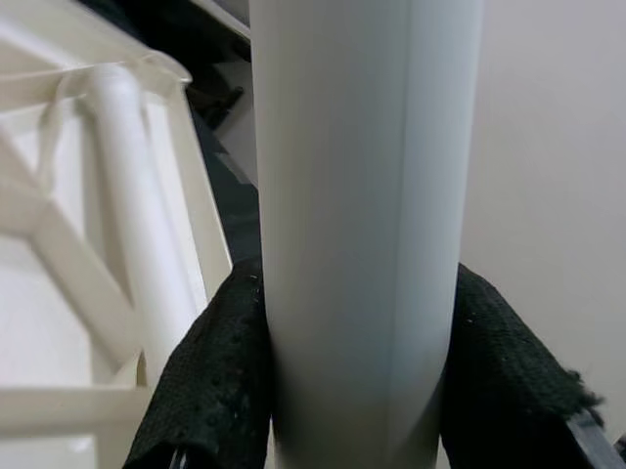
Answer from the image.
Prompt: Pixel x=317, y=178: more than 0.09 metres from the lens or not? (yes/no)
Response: No

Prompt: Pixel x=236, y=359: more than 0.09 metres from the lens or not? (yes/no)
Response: No

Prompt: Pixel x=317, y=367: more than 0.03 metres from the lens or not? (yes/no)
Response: Yes

